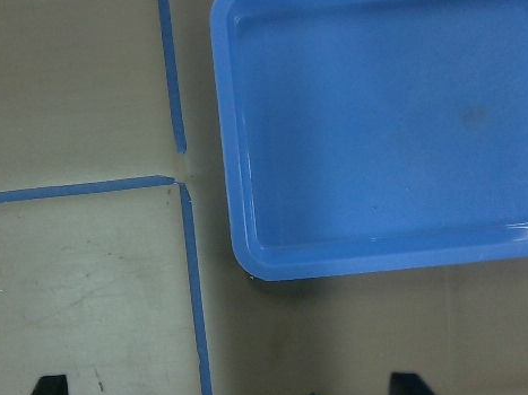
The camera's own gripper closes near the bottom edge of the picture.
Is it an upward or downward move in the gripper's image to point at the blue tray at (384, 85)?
Up.

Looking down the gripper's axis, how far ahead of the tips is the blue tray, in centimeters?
33.7 cm.

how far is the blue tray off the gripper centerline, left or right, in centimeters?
Right 16.3 cm.

